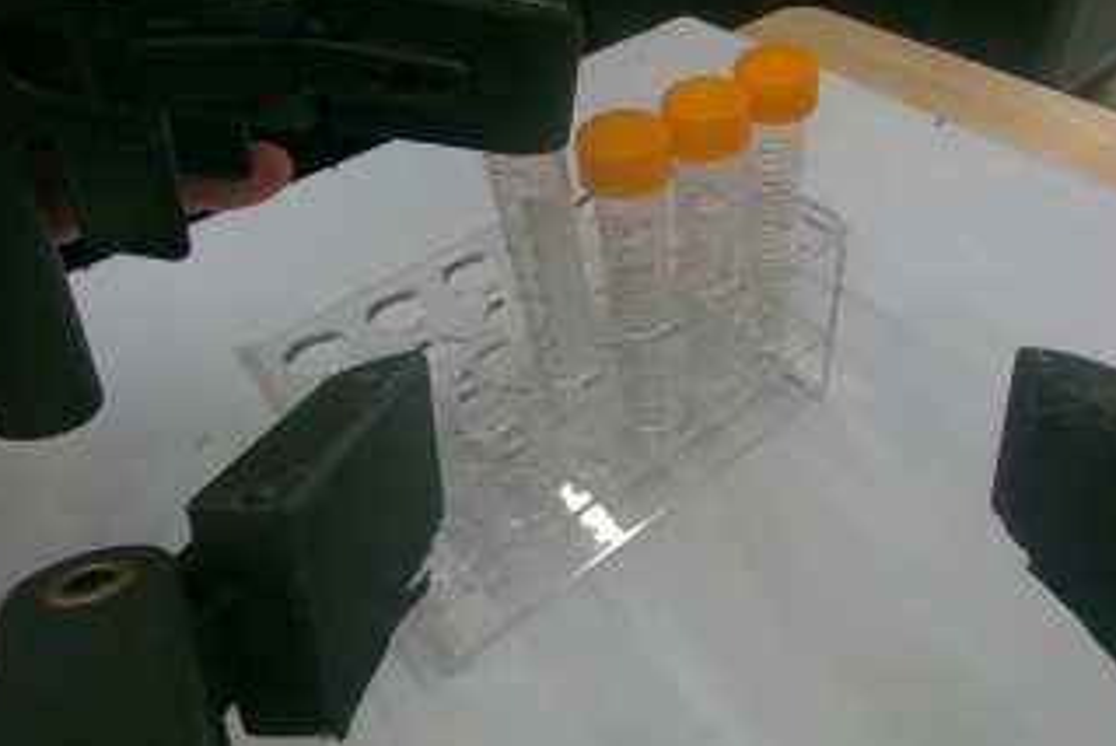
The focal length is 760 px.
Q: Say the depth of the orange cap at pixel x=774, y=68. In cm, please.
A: 18 centimeters
